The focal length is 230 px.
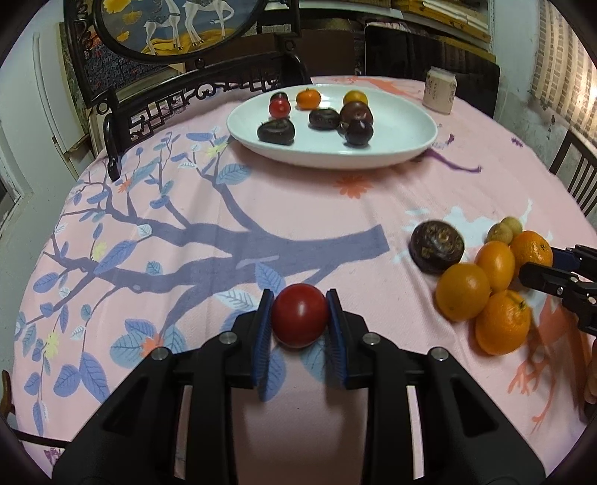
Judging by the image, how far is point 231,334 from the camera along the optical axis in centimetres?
7.9

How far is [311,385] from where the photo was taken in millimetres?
100

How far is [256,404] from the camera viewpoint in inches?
3.70

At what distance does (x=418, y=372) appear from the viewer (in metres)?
0.06

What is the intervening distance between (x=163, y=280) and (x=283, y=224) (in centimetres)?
9.8

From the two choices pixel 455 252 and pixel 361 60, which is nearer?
pixel 455 252

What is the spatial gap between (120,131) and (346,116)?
354 mm

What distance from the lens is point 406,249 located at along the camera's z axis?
0.15 metres

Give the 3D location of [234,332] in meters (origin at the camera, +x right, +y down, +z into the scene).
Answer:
(-0.026, 0.039, 0.086)

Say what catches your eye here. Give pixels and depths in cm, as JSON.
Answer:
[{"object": "pale can", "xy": [441, 90], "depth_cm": 30.6}, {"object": "pink printed cloth", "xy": [209, 231], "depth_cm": 16.6}, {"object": "white plate", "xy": [403, 127], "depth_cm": 26.1}, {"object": "red tomato", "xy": [299, 315], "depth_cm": 10.0}]

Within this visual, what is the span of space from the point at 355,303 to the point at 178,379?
0.336 ft

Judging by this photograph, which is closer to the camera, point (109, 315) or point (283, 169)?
point (109, 315)

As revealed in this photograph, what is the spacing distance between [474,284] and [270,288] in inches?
4.75

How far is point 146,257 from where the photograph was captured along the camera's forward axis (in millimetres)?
156

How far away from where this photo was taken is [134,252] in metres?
0.16

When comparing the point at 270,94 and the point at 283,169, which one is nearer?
the point at 283,169

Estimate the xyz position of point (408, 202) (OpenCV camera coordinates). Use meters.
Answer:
(0.095, -0.029, 0.179)

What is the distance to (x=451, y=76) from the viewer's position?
0.931ft
